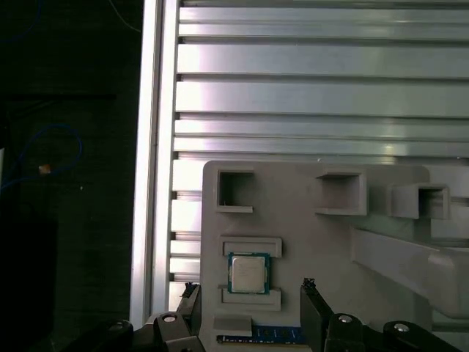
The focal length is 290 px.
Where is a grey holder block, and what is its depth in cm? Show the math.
Location: (230, 243)
Opposite edges: (219, 245), (280, 247)
Size in the image = sqrt((280 - 219)^2 + (247 - 245)^2) = 61 px
Real size ≈ 5.6 cm
Depth = focal length * real size / size in the image = 290 * 5.6 / 61 = 26.6 cm
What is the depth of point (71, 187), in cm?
116.7
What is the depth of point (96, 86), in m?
1.189
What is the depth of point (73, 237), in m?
1.151
